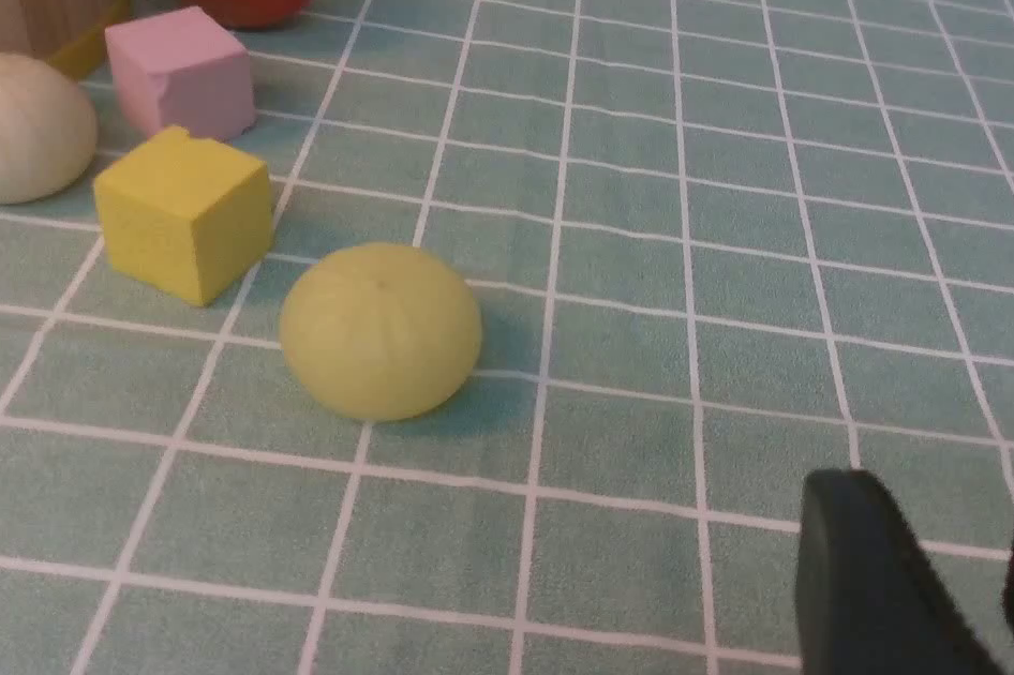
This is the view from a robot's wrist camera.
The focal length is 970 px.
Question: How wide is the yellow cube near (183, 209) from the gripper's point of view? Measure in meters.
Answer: 0.05 meters

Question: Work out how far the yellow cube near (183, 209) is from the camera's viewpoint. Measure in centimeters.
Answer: 28 centimeters

